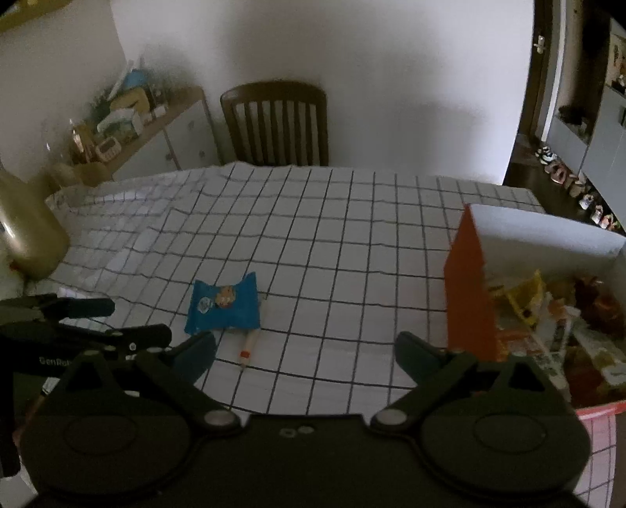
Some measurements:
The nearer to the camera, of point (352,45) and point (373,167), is point (352,45).
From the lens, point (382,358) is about 28.0 cm away.
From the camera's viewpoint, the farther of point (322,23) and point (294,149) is point (294,149).
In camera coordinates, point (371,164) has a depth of 114.3 cm.
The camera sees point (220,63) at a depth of 87.7 cm.
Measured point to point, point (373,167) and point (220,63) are 76.0 cm apart.
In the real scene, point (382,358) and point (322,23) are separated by 101.0 cm, point to point.
